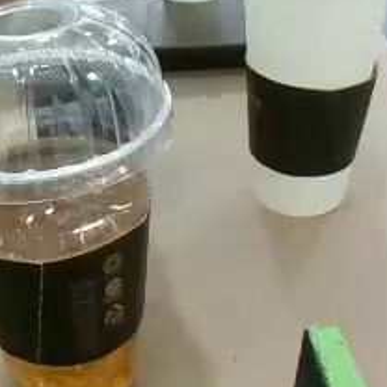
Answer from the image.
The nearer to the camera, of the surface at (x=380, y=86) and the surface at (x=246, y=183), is the surface at (x=246, y=183).
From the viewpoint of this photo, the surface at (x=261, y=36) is 35.1 cm away.
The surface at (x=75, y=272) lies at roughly 21.6 cm from the camera.
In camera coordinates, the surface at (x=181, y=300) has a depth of 35.1 cm.
